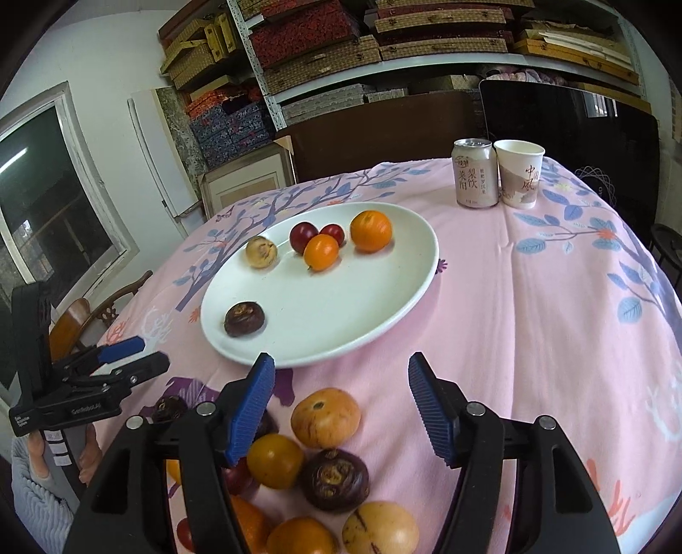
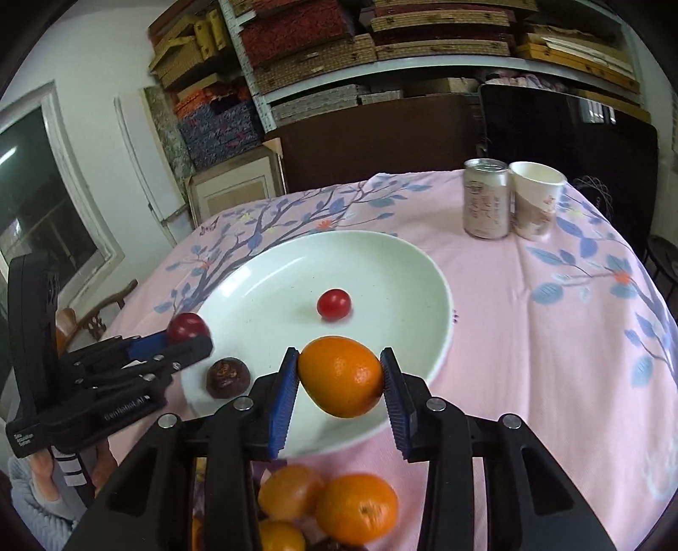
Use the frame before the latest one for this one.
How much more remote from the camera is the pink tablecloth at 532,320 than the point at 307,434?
30 mm
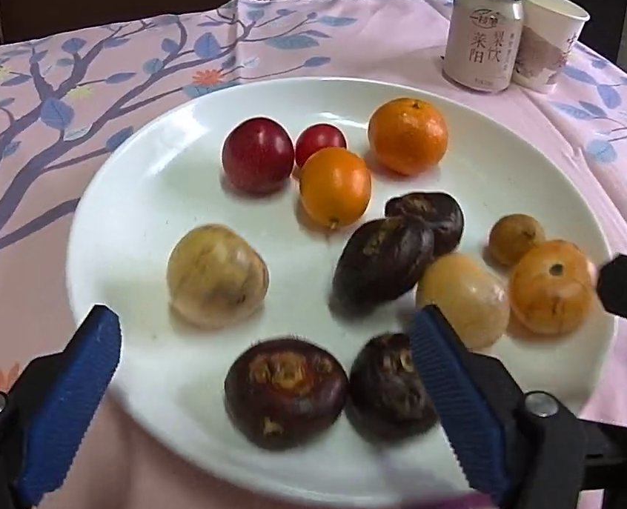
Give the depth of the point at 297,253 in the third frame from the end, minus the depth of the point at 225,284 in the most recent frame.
170 mm
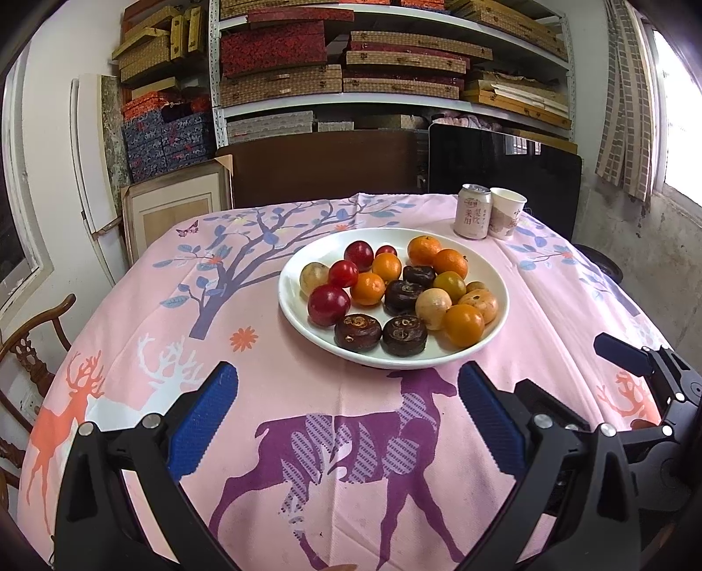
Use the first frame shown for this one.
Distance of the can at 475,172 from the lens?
282 mm
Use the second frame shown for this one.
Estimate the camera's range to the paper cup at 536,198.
218 mm
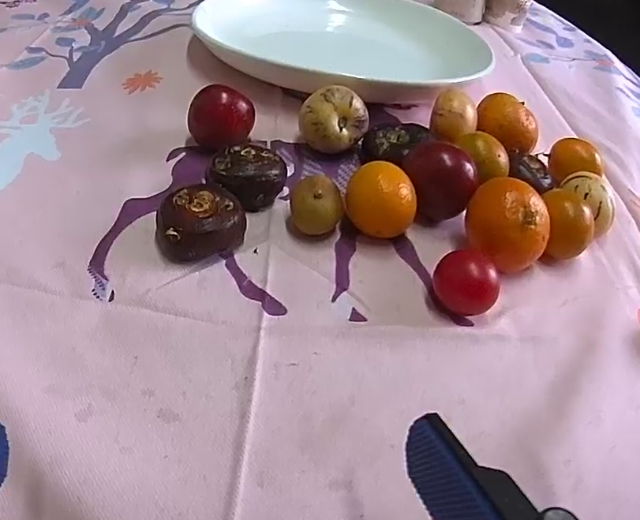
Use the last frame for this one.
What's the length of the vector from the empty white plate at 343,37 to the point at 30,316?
369 mm
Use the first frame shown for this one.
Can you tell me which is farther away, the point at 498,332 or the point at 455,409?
the point at 498,332
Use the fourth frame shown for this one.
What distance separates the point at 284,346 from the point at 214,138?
1188 mm
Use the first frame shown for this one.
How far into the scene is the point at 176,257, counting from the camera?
495 mm
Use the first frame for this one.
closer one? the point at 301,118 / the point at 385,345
the point at 385,345
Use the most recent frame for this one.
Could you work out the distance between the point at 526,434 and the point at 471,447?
27 mm
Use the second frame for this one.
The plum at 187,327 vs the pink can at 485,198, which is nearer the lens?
the plum
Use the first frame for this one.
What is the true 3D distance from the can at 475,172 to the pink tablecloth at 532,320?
210 mm
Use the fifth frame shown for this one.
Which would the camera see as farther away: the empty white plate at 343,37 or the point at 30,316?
the empty white plate at 343,37
